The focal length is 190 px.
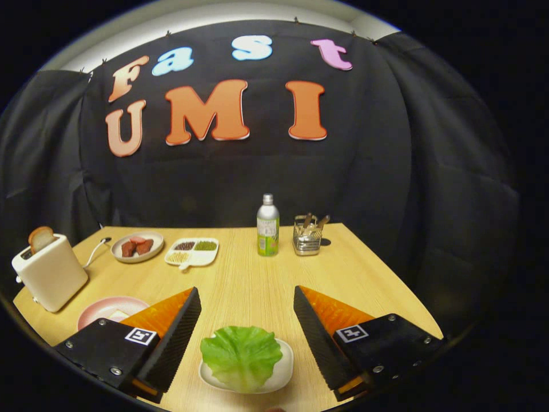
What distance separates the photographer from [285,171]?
29.90 inches

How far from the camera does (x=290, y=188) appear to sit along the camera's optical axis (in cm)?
77.8

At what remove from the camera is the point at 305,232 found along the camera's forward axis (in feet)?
1.671

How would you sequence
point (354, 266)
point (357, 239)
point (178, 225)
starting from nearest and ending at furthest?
point (354, 266) < point (357, 239) < point (178, 225)

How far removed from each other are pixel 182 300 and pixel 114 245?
61.8 centimetres

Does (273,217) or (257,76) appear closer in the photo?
(273,217)

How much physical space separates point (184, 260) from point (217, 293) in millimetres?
163

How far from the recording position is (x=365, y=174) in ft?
2.508

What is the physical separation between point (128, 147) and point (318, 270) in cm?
103.5

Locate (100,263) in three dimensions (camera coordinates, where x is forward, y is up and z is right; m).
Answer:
(0.378, -0.210, -0.548)

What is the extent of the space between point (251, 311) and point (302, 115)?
0.793 m

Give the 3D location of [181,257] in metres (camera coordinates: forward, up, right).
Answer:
(0.456, -0.165, -0.255)

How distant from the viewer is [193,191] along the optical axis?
77.2 centimetres

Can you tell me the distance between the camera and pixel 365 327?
0.065 metres

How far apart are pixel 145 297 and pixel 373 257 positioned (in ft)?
1.933

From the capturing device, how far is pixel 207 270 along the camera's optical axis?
42.4 centimetres

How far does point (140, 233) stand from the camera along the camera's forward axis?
1.894 feet

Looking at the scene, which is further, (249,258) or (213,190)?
(213,190)

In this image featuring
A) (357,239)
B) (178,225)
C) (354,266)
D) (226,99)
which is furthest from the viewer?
(178,225)

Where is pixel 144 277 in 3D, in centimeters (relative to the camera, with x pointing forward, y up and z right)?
(36.5, -21.2, -33.0)

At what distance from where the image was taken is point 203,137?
27.69 inches

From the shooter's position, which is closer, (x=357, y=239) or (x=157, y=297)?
(x=157, y=297)

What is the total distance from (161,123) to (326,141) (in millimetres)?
745
